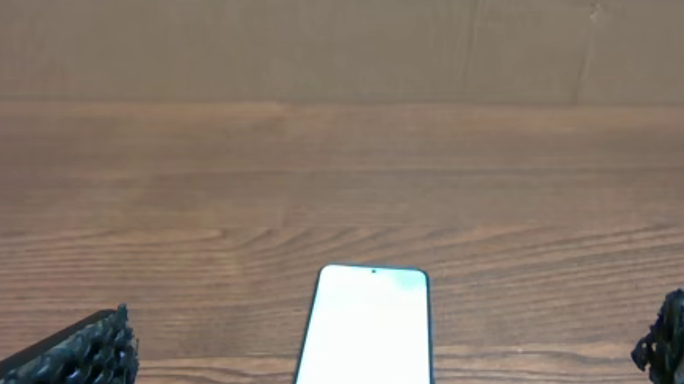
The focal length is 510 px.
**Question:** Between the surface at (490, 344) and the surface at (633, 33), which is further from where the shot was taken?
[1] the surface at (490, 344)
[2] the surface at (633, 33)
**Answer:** 2

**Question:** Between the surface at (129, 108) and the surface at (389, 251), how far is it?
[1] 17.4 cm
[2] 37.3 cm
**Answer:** 2

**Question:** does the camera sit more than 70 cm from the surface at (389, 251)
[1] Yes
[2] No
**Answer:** 2

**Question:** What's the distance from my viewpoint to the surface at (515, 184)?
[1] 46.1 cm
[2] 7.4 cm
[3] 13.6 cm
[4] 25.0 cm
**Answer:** 1

